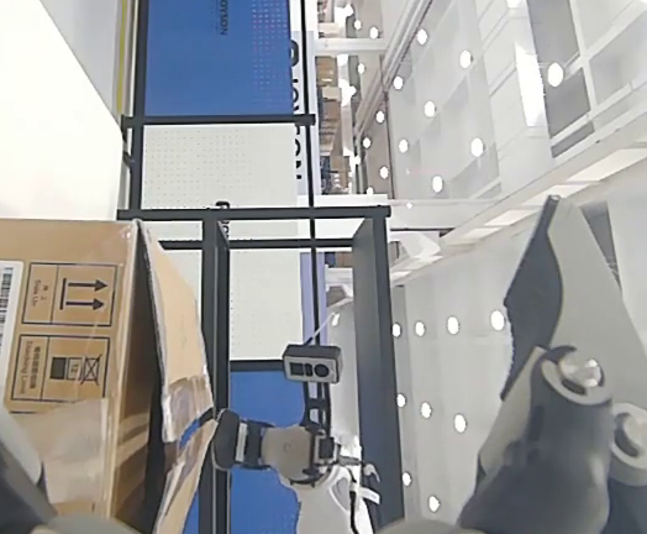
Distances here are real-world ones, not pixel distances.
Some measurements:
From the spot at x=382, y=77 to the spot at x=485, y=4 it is 120 centimeters.
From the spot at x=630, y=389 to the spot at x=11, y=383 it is 27 centimeters.
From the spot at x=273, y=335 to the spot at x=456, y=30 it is 403 centimeters.
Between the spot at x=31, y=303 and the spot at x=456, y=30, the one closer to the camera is the spot at x=31, y=303.
